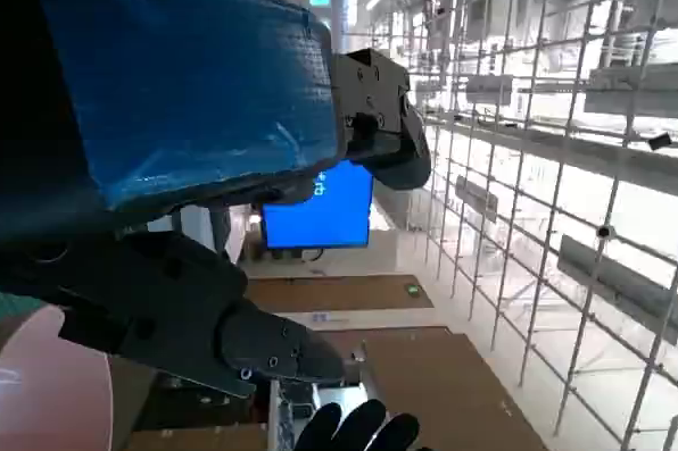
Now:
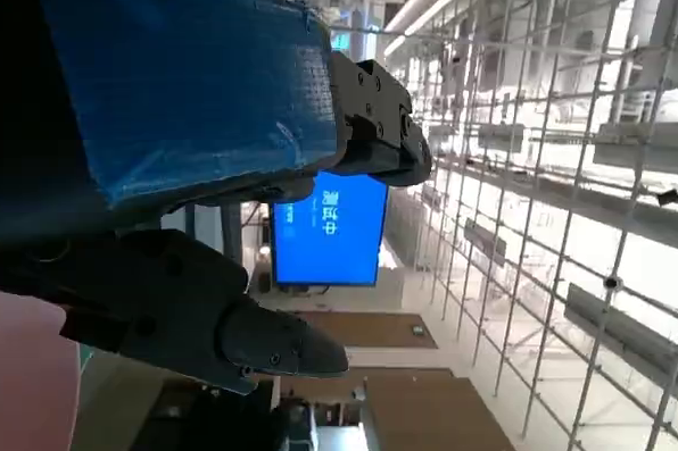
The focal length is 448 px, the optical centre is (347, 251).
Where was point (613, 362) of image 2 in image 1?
[606, 310]
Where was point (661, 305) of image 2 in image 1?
[653, 251]
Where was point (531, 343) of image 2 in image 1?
[525, 296]
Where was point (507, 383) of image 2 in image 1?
[503, 336]
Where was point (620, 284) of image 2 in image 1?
[612, 233]
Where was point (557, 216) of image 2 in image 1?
[548, 168]
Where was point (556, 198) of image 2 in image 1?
[547, 150]
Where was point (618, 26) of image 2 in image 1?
out of view
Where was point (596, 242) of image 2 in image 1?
[588, 192]
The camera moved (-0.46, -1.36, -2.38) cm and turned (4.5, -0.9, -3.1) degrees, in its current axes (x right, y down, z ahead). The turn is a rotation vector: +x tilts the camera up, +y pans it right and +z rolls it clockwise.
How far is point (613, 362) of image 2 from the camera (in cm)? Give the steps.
Same point in image 1: (606, 310)
Lens distortion: small
Without the rotation = (606, 310) rotated by (-4.5, 0.9, 3.1) degrees = (615, 362)
Disparity in x = 615 - 613 = 2 px, too small to triangulate
Depth by eye ≈ 297.5 cm
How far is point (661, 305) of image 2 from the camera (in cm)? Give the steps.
Same point in image 1: (653, 251)
Lens distortion: small
Without the rotation = (653, 251) rotated by (-4.5, 0.9, 3.1) degrees = (663, 303)
Disparity in x = 663 - 661 = 2 px, too small to triangulate
Depth by eye ≈ 256.3 cm
